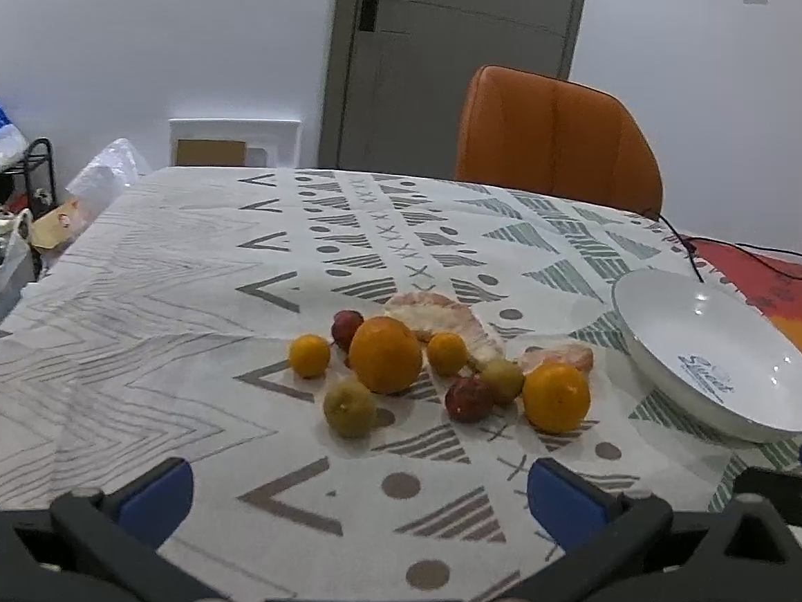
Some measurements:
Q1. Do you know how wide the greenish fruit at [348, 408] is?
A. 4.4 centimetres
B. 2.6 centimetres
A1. B

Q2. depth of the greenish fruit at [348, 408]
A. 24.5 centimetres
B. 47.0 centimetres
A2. A

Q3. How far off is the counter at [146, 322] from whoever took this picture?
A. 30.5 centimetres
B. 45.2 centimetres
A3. A

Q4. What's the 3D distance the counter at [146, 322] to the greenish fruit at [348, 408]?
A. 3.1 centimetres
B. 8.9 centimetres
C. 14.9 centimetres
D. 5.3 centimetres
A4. C

